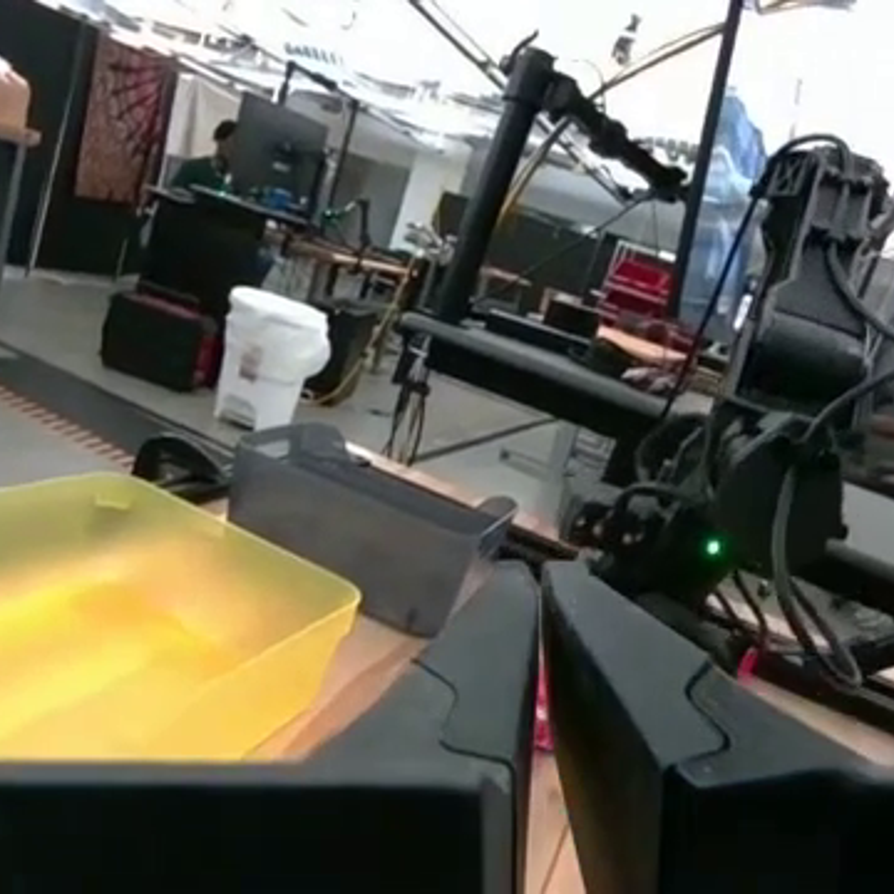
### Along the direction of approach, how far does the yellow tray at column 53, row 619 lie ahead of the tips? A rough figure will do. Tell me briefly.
Looks like 0.28 meters.

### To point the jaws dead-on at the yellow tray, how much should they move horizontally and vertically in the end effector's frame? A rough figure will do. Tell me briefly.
Just 0.24 meters left and 0.18 meters down.

